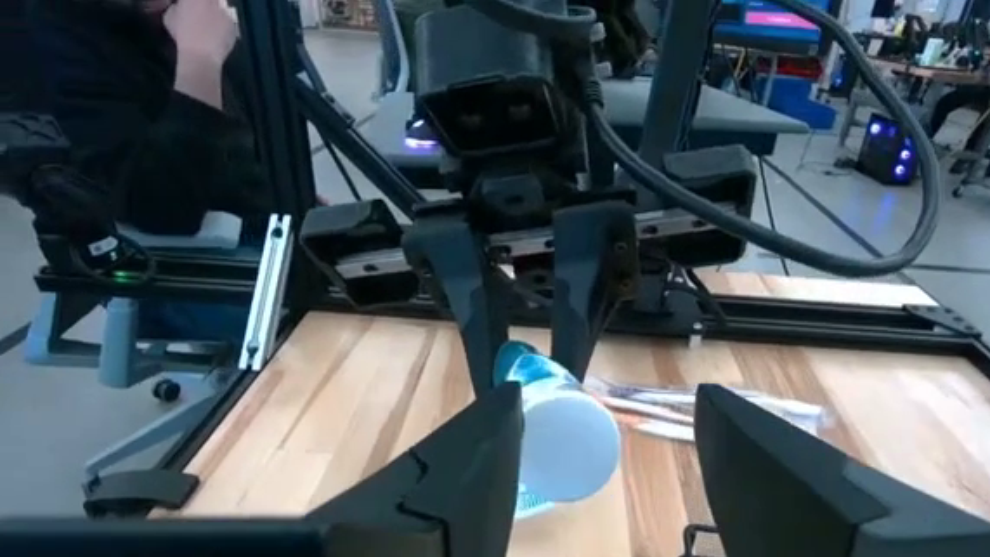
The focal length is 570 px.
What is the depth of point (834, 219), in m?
3.539
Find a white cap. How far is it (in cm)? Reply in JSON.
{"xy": [573, 434], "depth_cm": 11.4}
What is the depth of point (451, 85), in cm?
18.4
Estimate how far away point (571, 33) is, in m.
0.187
